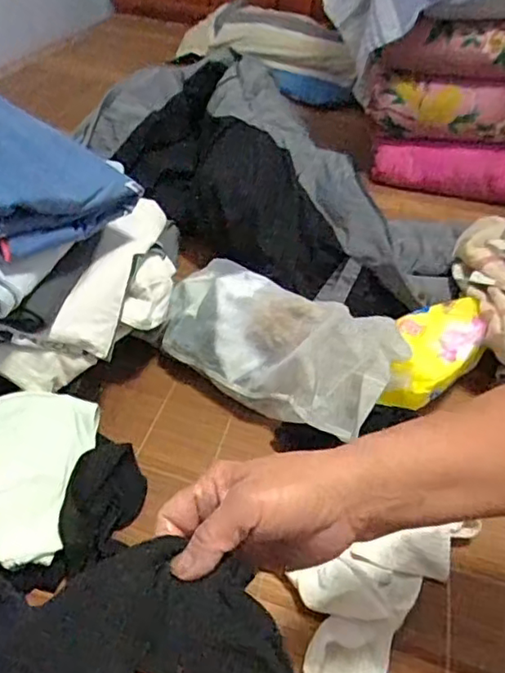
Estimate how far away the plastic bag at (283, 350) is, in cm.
67.5
